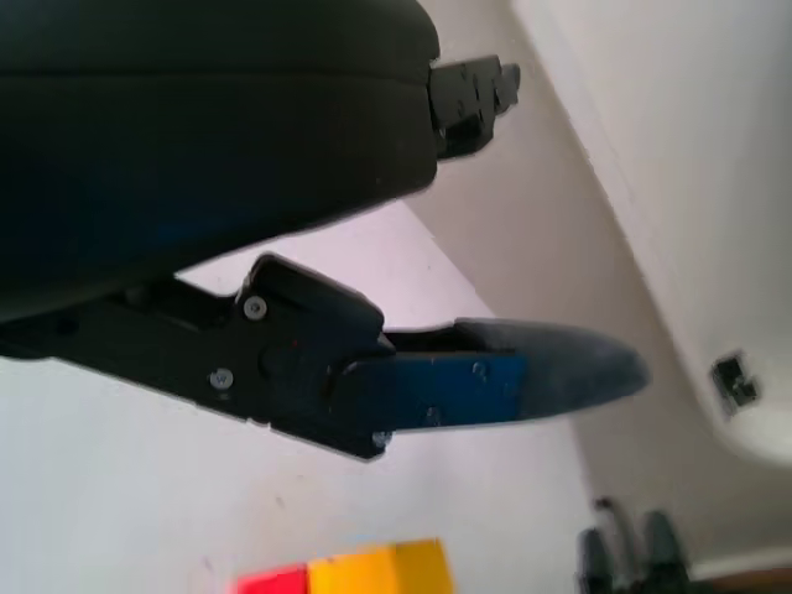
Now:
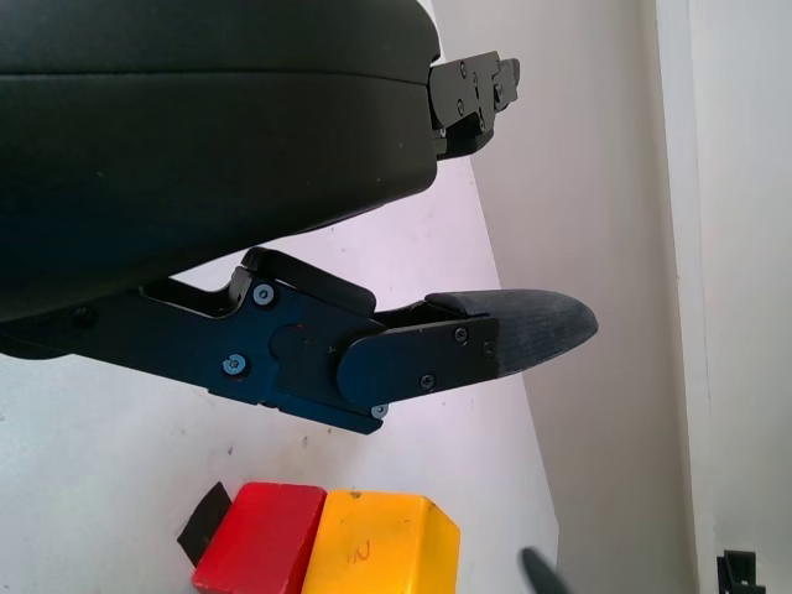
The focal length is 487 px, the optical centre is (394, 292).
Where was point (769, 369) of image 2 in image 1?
[718, 195]
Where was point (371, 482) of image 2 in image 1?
[374, 480]
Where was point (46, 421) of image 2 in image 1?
out of view
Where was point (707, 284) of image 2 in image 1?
[635, 138]
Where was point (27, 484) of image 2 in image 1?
out of view
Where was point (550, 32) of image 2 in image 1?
out of view
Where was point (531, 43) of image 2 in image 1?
out of view
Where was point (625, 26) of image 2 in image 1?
out of view
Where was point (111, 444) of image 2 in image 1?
out of view
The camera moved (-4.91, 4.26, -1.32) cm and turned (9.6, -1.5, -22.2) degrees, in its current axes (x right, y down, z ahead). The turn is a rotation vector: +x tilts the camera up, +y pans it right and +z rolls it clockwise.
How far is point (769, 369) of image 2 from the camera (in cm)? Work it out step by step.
Same point in image 1: (718, 195)
Lens distortion: small
With the camera's turn undone = (718, 195) rotated by (-9.6, 1.5, 22.2) degrees = (735, 409)
Shift in y = 409 − 369 = 40 px
Pixels from centre = 409 − 292 = 117 px
Depth = (focal length × move down − pixels from centre × move ahead) ÷ shift = (487 × 4.26 − 117 × (-1.32)) ÷ 40 = (2074.62 − (-154.44)) ÷ 40 = 2229.06 ÷ 40 = 55.7 cm
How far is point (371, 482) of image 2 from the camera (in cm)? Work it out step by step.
Same point in image 1: (374, 480)
Lens distortion: small
With the camera's turn undone = (374, 480) rotated by (-9.6, 1.5, 22.2) degrees = (294, 557)
Shift in x = 294 − 371 = -77 px
Pixels from centre = 294 − 394 = -100 px
Depth = (focal length × move right − pixels from centre × move ahead) ÷ shift = (487 × (-4.91) − (-100) × (-1.32)) ÷ (-77) = (-2391.17 − 132) ÷ (-77) = -2523.17 ÷ (-77) = 32.8 cm
